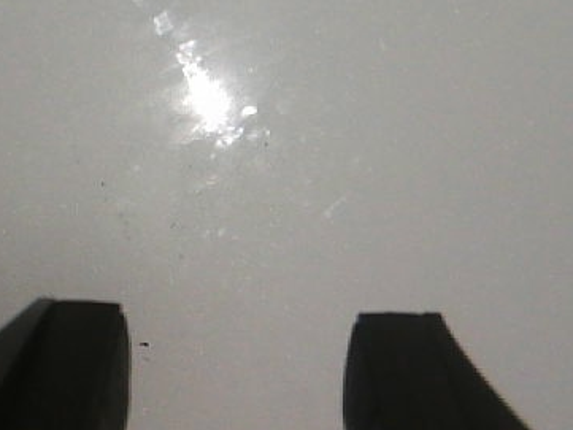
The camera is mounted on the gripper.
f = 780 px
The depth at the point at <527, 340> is 30.7 cm.
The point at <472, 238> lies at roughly 32.1 cm from the camera.
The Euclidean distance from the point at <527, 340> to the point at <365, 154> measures 9.7 cm.
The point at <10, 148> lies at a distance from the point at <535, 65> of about 23.4 cm.
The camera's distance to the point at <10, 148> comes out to 32.9 cm.
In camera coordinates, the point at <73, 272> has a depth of 31.0 cm.
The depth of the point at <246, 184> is 32.6 cm.
